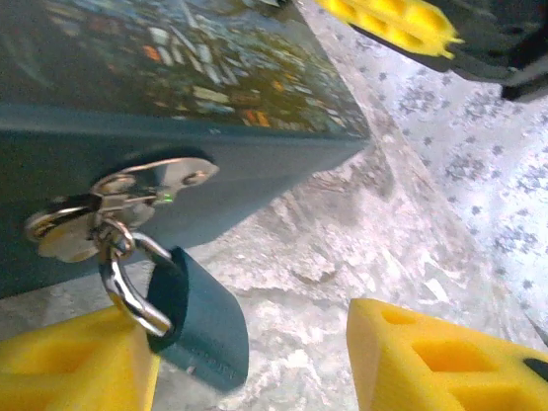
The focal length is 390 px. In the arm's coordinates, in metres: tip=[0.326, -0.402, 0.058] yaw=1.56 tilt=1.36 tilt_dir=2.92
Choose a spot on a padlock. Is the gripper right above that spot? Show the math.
Padlock: at (199, 322)
Spot straight below the gripper: (159, 366)
Gap right in the image ≈ -0.019 m (as if seen from straight overhead; perspective puts the point's pixel right of the landing spot)
Gap up in the image ≈ -0.009 m (as if seen from straight overhead; perspective puts the point's pixel above the landing spot)
Image right, in the arm's axes = (cos(yaw), sin(yaw)) = (cos(1.56), sin(1.56)) = (0.011, 1.000)
Image up, in the arm's axes = (-sin(yaw), cos(yaw)) = (-1.000, 0.011)
Move = gap right * image right + gap up * image up = -0.019 * (0.011, 1.000) + (-0.009) * (-1.000, 0.011) = (0.009, -0.019) m
Target = tip + move = (0.326, -0.402) + (0.009, -0.019) = (0.335, -0.421) m
Distance to move = sqrt(0.009^2 + (-0.019)^2) = 0.021 m
Lined up (within 0.02 m)? 0.021 >= 0.02, so no
